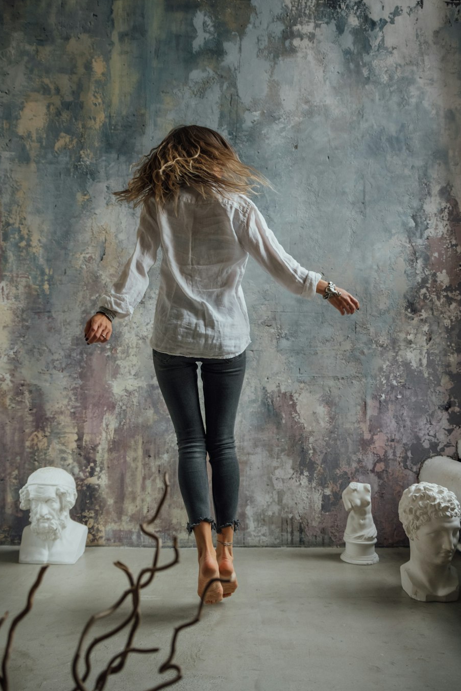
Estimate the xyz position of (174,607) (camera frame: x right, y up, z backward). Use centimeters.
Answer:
(-21, -99, -224)

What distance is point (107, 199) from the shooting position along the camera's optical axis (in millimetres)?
3087

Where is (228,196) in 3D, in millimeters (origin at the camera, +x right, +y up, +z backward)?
(-6, 570, -2261)

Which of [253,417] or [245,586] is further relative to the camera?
[253,417]

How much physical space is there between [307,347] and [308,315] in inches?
6.5

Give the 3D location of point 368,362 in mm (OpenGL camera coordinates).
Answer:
(717, -86, -3088)

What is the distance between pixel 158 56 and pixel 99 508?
2.37 m

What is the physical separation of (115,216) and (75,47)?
92cm

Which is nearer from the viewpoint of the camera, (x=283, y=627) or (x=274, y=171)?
(x=283, y=627)

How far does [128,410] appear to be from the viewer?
308 cm

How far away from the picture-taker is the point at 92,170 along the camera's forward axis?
309 centimetres

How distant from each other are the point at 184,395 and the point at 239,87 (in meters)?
1.77

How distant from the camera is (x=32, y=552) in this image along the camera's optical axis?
2.78 metres

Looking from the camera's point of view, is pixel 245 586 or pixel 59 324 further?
pixel 59 324

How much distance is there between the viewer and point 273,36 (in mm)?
3097

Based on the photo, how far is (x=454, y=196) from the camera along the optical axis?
10.2 feet

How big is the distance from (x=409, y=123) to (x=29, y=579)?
2887mm

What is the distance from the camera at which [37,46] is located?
3.10 meters

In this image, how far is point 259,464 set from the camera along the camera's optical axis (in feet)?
10.0

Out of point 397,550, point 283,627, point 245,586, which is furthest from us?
point 397,550

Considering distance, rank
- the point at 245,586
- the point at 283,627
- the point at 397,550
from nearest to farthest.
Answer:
1. the point at 283,627
2. the point at 245,586
3. the point at 397,550

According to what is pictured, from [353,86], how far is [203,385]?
1.86 meters

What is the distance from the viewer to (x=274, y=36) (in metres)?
3.10
